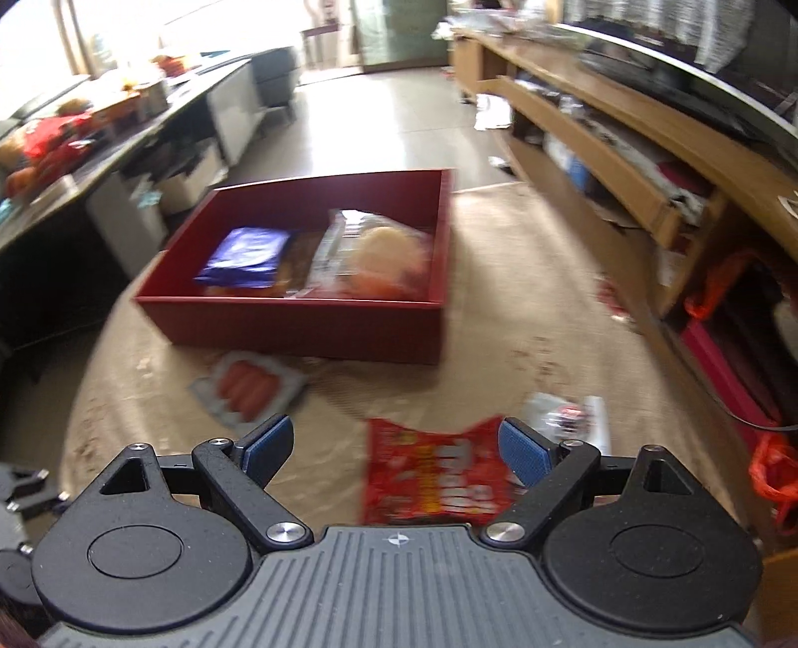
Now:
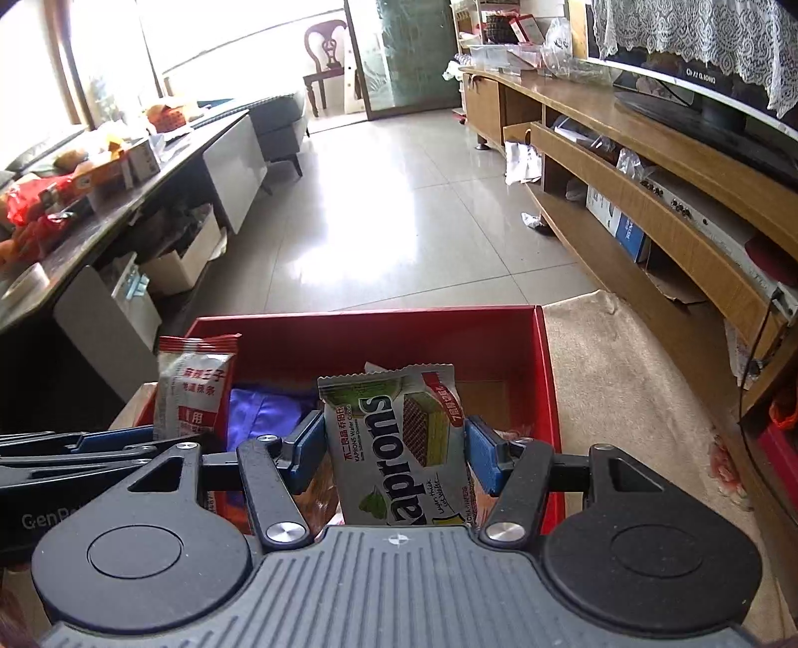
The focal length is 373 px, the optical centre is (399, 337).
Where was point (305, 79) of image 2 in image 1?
[303, 33]
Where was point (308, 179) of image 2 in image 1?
[299, 124]
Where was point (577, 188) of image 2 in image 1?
[537, 133]
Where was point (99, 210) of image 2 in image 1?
[117, 138]
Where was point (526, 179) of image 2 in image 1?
[498, 126]
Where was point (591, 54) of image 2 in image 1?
[561, 20]
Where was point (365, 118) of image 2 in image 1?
[359, 72]
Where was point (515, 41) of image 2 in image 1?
[499, 7]
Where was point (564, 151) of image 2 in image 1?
[522, 98]
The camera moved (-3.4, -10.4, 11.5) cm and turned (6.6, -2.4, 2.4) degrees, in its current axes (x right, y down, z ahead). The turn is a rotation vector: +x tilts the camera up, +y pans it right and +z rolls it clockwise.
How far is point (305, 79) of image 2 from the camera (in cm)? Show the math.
Same point in image 1: (303, 33)
Lens distortion: too large to triangulate
Estimated depth ≈ 262.4 cm
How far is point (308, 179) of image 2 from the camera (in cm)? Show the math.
Same point in image 1: (299, 124)
Lens distortion: too large to triangulate
Estimated depth ≈ 147.9 cm
